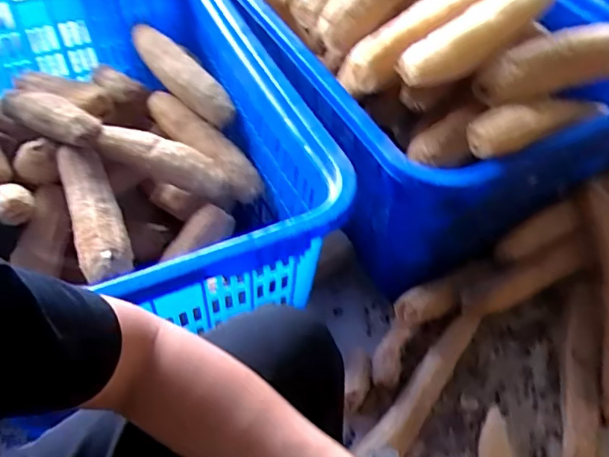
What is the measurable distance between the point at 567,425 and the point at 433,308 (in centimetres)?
27.5

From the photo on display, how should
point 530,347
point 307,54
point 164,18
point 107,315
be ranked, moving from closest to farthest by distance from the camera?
point 107,315, point 307,54, point 530,347, point 164,18

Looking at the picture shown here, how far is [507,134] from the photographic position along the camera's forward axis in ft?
2.437

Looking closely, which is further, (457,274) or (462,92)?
(457,274)

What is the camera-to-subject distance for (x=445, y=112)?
0.867 m

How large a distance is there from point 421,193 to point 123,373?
49.3 centimetres

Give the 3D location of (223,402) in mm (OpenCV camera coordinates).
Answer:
(-60, 128, 411)

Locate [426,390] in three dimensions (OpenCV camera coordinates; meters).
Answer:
(0.197, 0.261, 0.898)

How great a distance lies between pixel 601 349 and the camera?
935 mm

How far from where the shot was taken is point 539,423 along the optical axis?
37.52 inches

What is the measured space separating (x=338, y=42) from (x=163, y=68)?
350 mm

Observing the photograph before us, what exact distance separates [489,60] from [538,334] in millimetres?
538

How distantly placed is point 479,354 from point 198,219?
559 mm

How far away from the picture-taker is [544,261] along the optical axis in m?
1.002

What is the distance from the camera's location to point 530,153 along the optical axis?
756mm

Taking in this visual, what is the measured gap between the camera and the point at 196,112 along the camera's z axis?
3.336 feet

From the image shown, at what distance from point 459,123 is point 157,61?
554mm

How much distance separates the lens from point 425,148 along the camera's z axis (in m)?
0.806

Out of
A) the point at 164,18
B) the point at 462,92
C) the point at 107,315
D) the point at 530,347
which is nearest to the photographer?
the point at 107,315

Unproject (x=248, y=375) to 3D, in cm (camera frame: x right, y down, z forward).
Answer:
(-4.3, 11.2, 42.2)

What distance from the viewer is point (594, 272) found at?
103.1 cm

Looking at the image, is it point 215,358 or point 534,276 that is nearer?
point 215,358

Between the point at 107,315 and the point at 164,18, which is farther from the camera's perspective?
the point at 164,18
